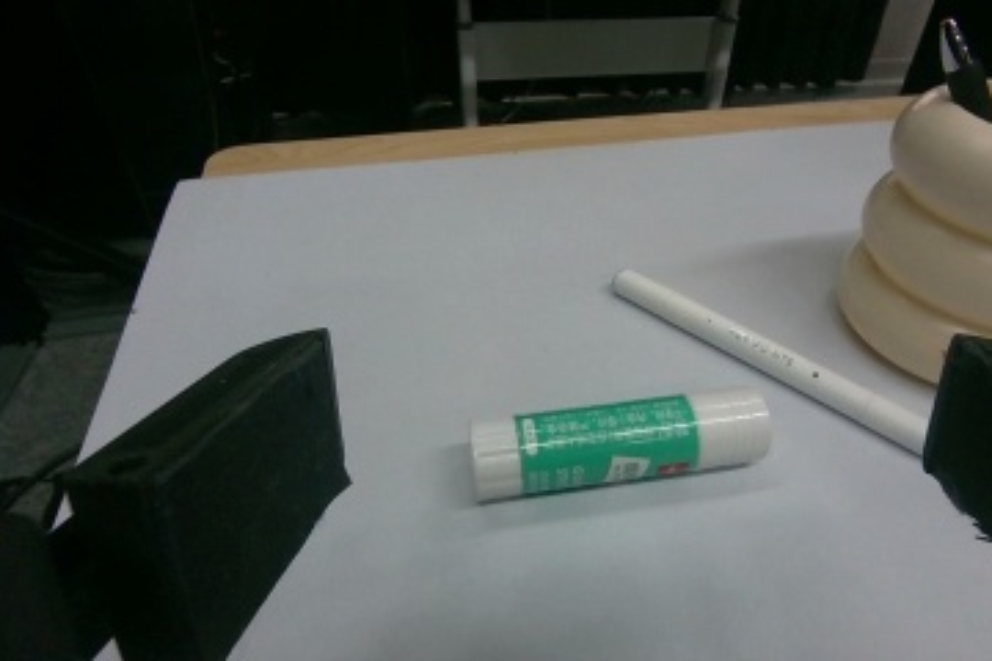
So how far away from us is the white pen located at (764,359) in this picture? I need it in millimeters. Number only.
239
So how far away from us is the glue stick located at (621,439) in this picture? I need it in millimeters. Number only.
186
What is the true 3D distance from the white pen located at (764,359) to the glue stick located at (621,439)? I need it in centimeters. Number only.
8.4
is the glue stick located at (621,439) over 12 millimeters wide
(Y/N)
Y
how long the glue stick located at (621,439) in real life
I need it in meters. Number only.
0.096
